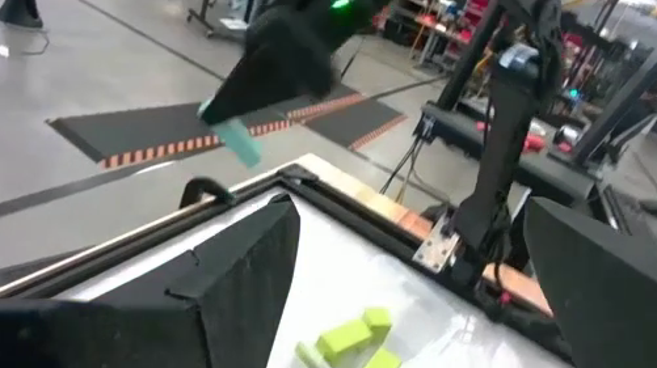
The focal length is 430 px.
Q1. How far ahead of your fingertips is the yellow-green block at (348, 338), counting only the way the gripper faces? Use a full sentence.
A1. Measured along the approach axis, the fingertips are short of the yellow-green block at (348, 338) by 11.2 in.

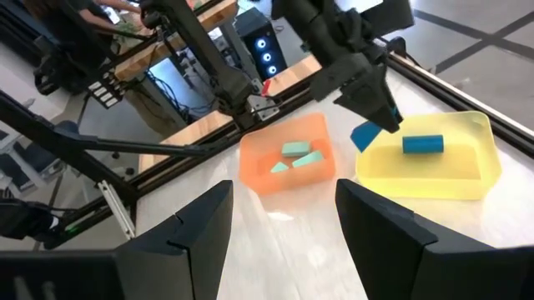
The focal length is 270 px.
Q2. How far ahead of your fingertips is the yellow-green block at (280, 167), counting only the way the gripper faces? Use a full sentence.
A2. Measured along the approach axis, the fingertips are short of the yellow-green block at (280, 167) by 16.0 in.

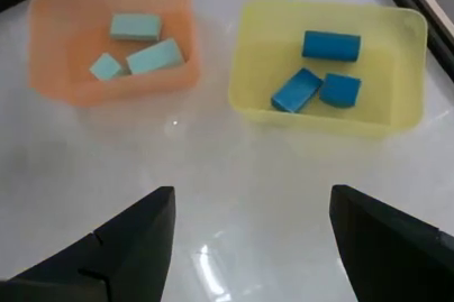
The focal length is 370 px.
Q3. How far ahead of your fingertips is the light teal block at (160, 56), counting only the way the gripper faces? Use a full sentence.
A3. Measured along the approach axis, the fingertips are short of the light teal block at (160, 56) by 13.2 in.

